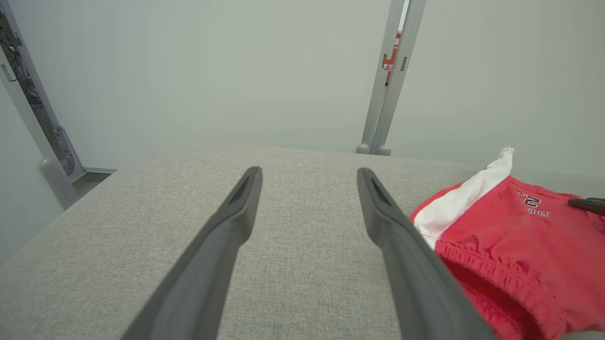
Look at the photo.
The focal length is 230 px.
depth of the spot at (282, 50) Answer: It's roughly 0.597 m from the lens.
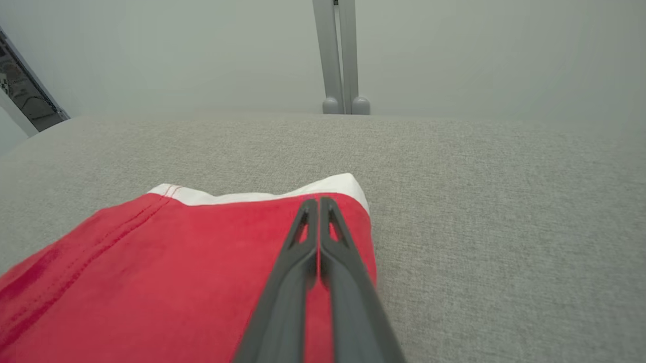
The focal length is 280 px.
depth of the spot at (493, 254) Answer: It's roughly 0.173 m from the lens.
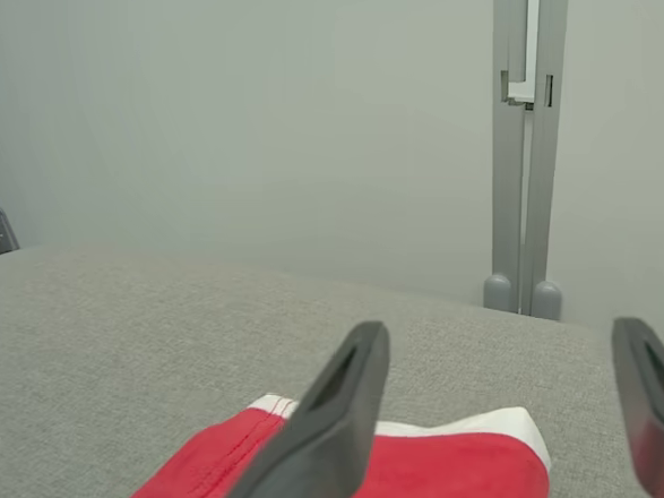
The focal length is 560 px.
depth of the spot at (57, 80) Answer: It's roughly 1.024 m from the lens.
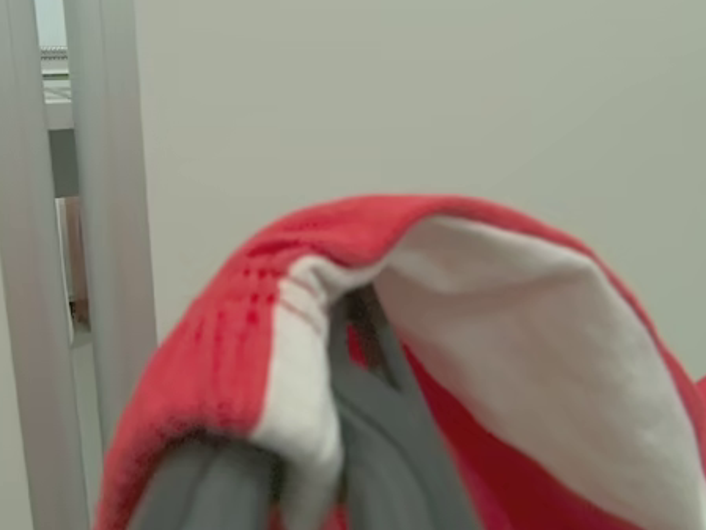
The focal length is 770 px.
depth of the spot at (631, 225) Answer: It's roughly 0.647 m from the lens.
